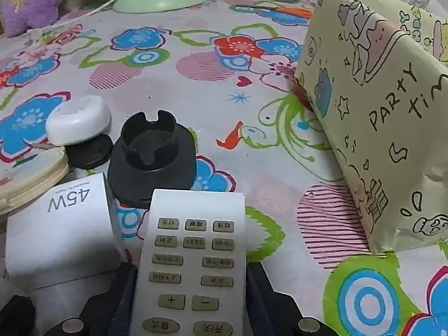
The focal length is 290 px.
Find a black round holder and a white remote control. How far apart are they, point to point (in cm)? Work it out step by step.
Black round holder: pixel (152, 157), depth ≈ 16.7 cm
White remote control: pixel (188, 322), depth ≈ 10.0 cm
Difference in the image plane ≈ 7.2 cm
Depth difference = 16.7 - 10.0 = 6.7 cm
Total distance = √(difference in the image plane² + depth difference²) = √(7.2² + 6.7²) = 9.8 cm
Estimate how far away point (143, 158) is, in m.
0.17
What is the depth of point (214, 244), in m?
0.12
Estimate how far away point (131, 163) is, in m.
0.17
